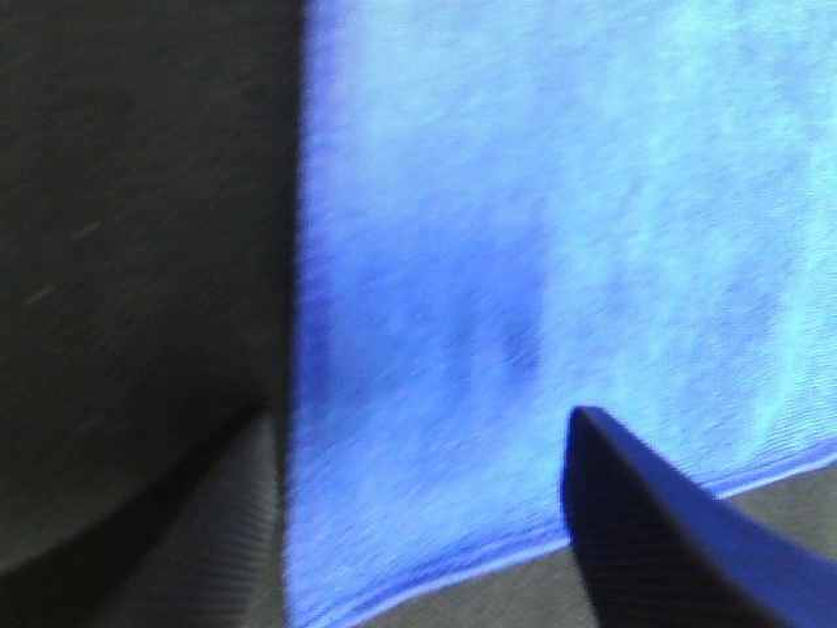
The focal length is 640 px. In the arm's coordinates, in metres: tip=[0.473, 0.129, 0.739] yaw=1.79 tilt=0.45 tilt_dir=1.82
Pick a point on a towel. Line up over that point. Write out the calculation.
Towel: pixel (570, 206)
Spot straight below the gripper: (393, 427)
Error right in the picture ≈ 0.041 m
Error up in the picture ≈ 0.042 m
Picture right, in the arm's axes = (cos(yaw), sin(yaw)) = (cos(1.79), sin(1.79)) = (-0.217, 0.976)
Picture up, in the arm's axes = (-sin(yaw), cos(yaw)) = (-0.976, -0.217)
Move = error right × picture right + error up × picture up = 0.041 × (-0.217, 0.976) + 0.042 × (-0.976, -0.217) = (-0.050, 0.031) m
Goal = tip + move = (0.473, 0.129) + (-0.050, 0.031) = (0.423, 0.160) m
Distance to move = √((-0.050)² + 0.031²) = 0.059 m
Lined up before the move (within 0.02 m)? 0.059 ≥ 0.02, so no
